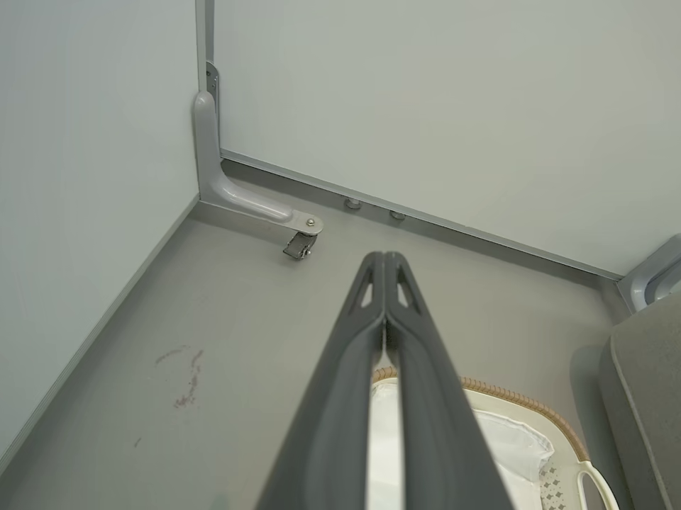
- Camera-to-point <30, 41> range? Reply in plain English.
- The z-distance from the camera to point <30, 41> is 224 millimetres.
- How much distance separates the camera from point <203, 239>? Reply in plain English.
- Measured from the camera, point <203, 239> is 628 millimetres away.
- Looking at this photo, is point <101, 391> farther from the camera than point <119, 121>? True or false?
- true
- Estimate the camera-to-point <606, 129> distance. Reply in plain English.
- From where the picture was taken, point <606, 129> is about 510 millimetres away.
